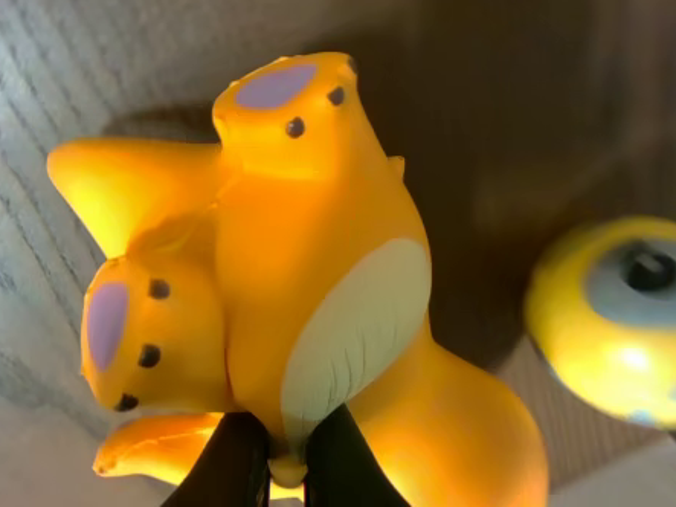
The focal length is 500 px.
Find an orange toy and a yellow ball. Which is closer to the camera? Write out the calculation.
Orange toy: at (254, 315), depth ≈ 7.5 cm
Yellow ball: at (644, 309), depth ≈ 12.4 cm
Comparison: 7.5 < 12.4
Closer: orange toy
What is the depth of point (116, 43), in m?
0.12
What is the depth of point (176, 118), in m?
0.13
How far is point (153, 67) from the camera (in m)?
0.13
